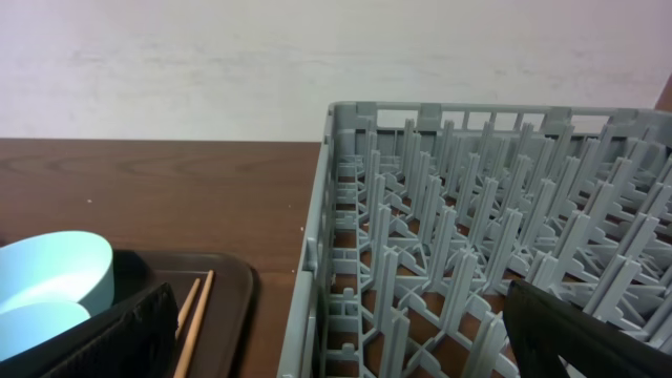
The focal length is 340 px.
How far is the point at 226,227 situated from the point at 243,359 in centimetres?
17.5

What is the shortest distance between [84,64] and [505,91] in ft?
2.254

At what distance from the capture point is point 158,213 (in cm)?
42.1

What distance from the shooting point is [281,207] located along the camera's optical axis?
43.5cm

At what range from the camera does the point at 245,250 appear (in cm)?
36.5

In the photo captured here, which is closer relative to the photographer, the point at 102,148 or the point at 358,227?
the point at 358,227

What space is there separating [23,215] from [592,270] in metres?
0.636

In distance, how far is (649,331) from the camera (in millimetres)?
261

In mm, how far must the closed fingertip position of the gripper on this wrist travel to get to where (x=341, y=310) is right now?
196

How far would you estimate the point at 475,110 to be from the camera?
460mm

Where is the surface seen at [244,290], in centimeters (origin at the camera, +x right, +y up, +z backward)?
(-8.1, -9.4, -30.9)

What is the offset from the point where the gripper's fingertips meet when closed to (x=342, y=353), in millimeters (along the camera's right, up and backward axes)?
(7, -85, -151)

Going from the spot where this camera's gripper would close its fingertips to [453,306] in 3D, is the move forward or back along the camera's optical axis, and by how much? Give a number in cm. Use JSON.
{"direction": "forward", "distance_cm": 15.4}

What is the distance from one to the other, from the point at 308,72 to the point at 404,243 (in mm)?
329

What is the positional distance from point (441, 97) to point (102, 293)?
0.512 m

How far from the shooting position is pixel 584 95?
1.758 ft

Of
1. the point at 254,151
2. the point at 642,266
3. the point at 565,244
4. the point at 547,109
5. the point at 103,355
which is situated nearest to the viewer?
the point at 103,355

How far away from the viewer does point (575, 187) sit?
0.416 metres

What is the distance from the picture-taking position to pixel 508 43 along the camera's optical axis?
506 mm

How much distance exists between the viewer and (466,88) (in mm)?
542

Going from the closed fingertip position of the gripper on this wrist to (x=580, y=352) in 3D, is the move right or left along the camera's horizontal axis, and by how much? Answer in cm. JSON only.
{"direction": "right", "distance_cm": 5.0}

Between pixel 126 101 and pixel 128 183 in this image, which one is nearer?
pixel 128 183

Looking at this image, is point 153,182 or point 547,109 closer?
point 547,109

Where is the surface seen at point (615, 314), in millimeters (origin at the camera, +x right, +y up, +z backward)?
(231, -104, -275)

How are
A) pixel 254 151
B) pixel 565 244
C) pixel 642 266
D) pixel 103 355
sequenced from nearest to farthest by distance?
pixel 103 355, pixel 565 244, pixel 642 266, pixel 254 151

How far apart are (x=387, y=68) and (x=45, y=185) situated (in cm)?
52.9

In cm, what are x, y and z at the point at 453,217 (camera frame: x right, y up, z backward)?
(9.9, -2.5, -28.1)
